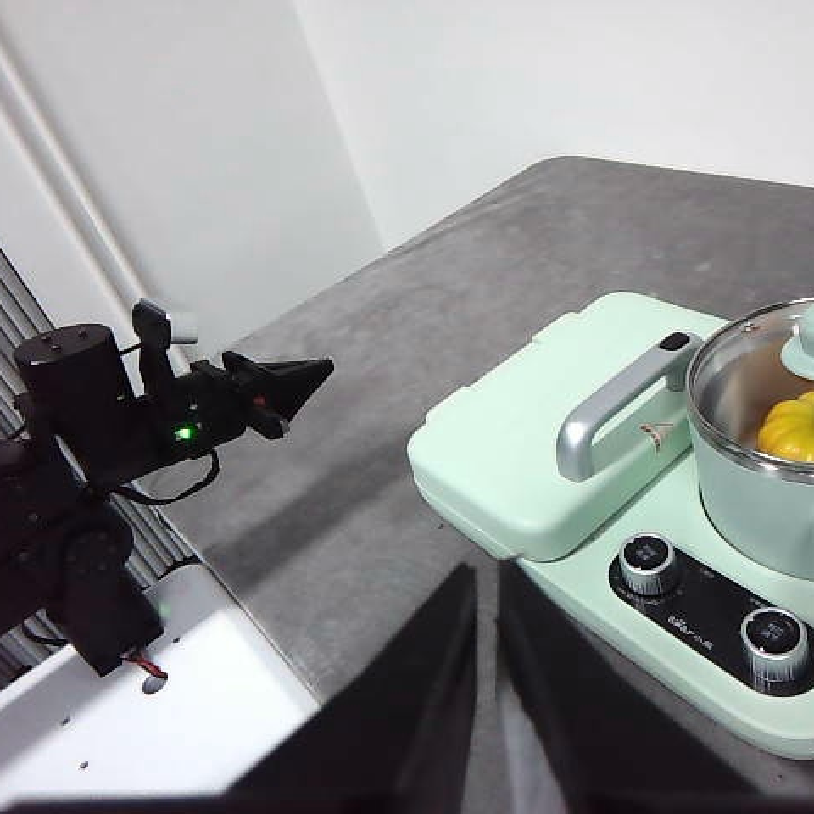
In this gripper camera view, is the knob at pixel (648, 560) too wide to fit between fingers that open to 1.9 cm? yes
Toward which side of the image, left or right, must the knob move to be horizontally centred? left
